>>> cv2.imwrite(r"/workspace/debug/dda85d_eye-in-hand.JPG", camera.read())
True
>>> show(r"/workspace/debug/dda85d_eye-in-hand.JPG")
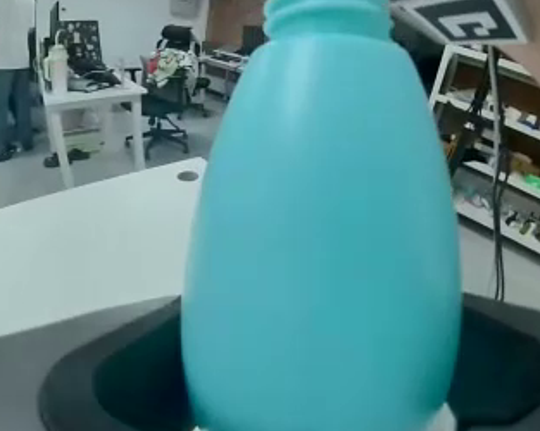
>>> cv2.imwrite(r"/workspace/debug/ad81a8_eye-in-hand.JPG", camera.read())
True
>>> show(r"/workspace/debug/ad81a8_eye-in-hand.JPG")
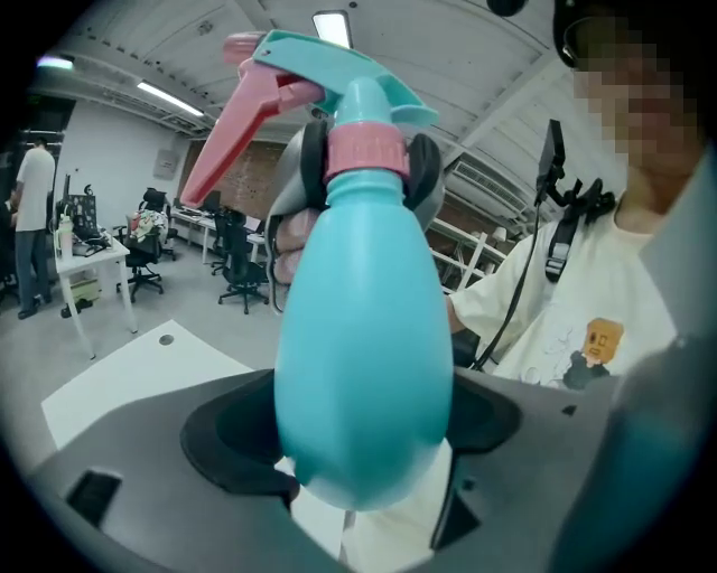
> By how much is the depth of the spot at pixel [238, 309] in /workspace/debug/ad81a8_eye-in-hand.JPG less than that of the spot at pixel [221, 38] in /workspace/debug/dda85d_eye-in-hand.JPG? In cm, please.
235 cm
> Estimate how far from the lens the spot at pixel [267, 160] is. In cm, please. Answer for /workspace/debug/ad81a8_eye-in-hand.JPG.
273 cm
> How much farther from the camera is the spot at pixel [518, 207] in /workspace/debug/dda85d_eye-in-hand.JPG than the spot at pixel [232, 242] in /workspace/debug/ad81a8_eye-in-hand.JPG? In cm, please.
26 cm
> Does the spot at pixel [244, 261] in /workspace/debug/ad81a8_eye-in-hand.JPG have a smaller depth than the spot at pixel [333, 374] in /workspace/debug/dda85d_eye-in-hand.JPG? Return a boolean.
false
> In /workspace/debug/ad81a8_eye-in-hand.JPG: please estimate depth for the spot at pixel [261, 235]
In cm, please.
280 cm
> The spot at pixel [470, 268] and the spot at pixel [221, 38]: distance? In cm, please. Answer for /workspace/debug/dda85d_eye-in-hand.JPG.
528 cm
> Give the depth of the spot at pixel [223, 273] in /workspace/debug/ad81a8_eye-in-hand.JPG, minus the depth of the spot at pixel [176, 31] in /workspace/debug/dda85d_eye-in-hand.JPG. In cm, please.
-41 cm
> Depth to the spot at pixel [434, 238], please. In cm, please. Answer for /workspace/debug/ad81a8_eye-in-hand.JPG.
283 cm
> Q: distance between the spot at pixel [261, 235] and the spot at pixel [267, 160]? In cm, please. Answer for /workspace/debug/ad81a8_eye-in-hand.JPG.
163 cm
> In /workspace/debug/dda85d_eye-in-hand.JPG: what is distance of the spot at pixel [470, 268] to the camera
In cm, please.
170 cm
